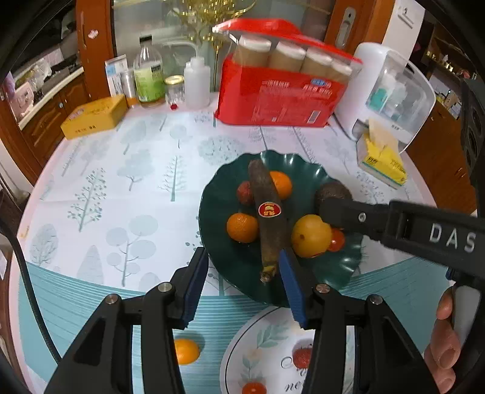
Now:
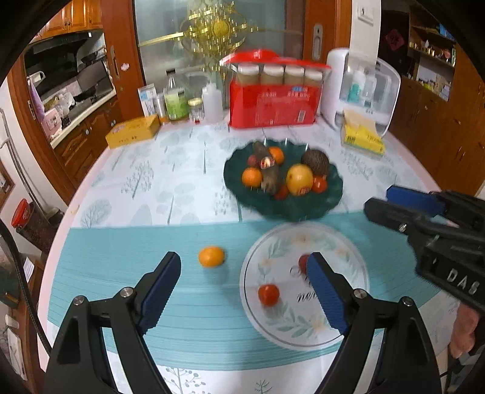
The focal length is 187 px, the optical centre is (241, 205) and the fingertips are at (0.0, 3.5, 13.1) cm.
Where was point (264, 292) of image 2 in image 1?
[249, 393]
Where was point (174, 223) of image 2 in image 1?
[130, 286]
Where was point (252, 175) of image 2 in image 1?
[244, 223]
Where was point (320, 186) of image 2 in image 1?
[336, 243]
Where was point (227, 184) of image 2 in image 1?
[204, 232]
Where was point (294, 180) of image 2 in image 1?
[306, 241]
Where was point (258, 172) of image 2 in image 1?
[253, 219]
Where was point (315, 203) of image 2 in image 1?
[326, 268]
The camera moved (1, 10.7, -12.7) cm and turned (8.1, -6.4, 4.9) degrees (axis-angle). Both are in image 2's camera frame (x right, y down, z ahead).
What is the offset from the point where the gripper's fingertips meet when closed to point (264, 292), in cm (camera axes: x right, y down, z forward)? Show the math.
In image 1: (249, 393)
Lens distortion: too large to triangulate
Estimated depth ≈ 21.3 cm
Right of the camera ≈ 2.9 cm
Down from the camera ≈ 10.9 cm
From the fingertips = (right, down, depth) − fingertips = (2.9, 10.9, 21.3) − (0.0, 3.5, 13.1) = (2.9, 7.4, 8.2) cm
If I closed now, would that point be between the fingertips? no
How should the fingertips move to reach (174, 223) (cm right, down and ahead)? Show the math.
In image 1: (130, 286)
Lens distortion: too large to triangulate
Estimated depth ≈ 31.1 cm
Right of the camera ≈ -11.8 cm
Down from the camera ≈ 3.1 cm
From the fingertips = (right, down, depth) − fingertips = (-11.8, 3.1, 31.1) − (0.0, 3.5, 13.1) = (-11.8, -0.4, 18.0) cm
If I closed now, would that point be between the fingertips? no
